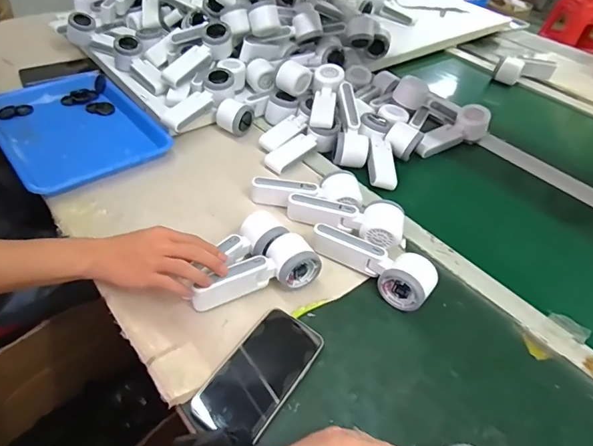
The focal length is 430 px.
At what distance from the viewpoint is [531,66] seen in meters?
1.148

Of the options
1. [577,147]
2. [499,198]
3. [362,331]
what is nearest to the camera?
[362,331]

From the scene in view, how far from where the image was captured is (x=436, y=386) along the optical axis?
50.7 cm

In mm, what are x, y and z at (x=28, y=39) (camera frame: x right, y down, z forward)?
(-687, -471, 1015)

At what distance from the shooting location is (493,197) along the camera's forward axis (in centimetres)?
176.3

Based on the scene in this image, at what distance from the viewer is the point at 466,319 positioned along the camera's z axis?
1.872 ft

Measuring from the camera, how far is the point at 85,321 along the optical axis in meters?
0.861

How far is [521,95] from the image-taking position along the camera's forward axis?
1.180 meters

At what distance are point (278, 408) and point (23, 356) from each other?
1.920 ft

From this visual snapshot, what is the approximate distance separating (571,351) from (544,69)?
83.7 cm

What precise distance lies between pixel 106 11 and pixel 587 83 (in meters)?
1.297

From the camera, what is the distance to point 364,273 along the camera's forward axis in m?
0.606

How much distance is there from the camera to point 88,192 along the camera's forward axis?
0.629 m

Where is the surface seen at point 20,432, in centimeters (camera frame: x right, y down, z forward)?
(-60.6, 45.9, 88.3)

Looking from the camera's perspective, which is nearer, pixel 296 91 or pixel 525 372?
pixel 525 372

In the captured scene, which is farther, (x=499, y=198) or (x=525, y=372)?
(x=499, y=198)

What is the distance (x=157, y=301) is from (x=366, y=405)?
273mm

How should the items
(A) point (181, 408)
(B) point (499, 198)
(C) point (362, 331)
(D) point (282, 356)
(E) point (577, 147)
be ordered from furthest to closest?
(B) point (499, 198)
(E) point (577, 147)
(C) point (362, 331)
(D) point (282, 356)
(A) point (181, 408)

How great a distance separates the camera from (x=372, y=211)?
0.653m

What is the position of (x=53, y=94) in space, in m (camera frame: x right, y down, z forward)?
(-0.489, -0.258, 0.804)

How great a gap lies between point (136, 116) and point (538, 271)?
158.0cm

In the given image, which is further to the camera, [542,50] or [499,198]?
[499,198]

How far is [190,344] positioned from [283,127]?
454mm
